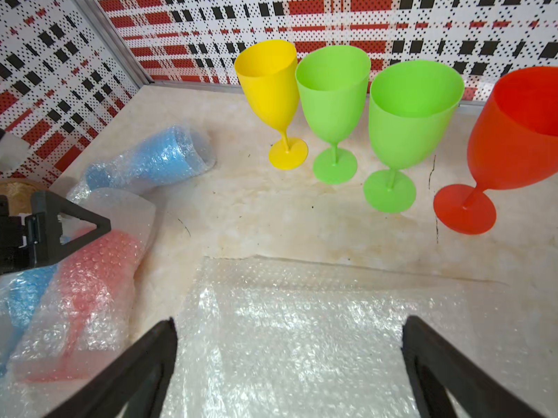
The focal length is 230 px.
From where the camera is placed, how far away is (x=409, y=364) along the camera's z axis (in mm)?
91

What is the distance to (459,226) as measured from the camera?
31.2 cm

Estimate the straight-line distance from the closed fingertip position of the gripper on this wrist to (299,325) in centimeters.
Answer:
21.1

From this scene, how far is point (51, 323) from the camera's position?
0.948 feet

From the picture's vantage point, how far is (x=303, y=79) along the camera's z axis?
287mm

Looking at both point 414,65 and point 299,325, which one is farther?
point 299,325

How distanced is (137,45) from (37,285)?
1.937 feet

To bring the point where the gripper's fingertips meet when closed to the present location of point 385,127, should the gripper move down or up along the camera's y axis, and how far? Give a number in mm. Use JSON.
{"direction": "up", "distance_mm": 125}

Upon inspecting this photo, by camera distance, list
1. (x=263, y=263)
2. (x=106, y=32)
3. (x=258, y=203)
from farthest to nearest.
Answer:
(x=106, y=32)
(x=258, y=203)
(x=263, y=263)

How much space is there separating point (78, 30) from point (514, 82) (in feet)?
2.75

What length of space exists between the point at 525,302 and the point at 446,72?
0.833ft

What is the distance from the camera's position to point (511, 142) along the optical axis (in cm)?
18.5

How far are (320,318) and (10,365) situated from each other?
1.124ft

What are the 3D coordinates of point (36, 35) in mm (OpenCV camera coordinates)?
(-517, -345, 510)

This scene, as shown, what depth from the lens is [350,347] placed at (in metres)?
0.27

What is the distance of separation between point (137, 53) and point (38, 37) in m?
0.20

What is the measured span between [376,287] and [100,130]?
0.78m

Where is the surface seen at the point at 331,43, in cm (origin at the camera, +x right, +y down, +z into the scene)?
(10.6, -31.1, 46.4)

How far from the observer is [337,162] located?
0.40 metres

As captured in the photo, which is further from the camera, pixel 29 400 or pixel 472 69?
pixel 472 69

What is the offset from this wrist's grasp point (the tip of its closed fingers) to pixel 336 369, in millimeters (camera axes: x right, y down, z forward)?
(60, 116, 164)

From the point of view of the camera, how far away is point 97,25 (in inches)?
23.05

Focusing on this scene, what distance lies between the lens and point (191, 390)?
282 mm

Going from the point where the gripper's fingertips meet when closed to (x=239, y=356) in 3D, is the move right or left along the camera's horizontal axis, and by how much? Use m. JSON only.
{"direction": "left", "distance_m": 0.050}

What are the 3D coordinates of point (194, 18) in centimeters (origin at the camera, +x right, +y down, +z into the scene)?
(-18.6, -39.4, 51.9)

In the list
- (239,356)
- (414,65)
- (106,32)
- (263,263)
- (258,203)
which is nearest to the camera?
(414,65)
